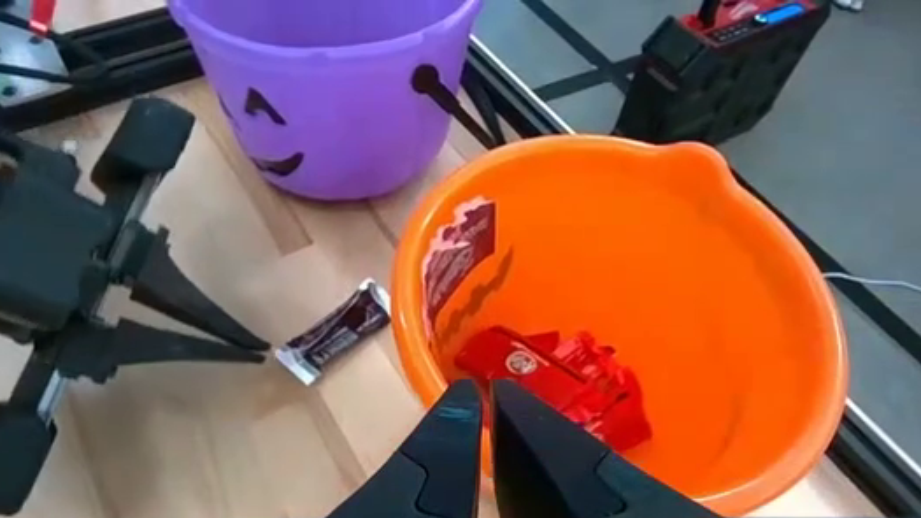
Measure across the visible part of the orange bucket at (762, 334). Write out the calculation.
Real size ≈ 16.7 cm
Edge pixels: (411, 219), (846, 378)
Size in pixels = sqrt((846 - 411)^2 + (378 - 219)^2) = 463 px
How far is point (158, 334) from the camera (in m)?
0.26
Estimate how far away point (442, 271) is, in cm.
25.3
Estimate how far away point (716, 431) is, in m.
0.24
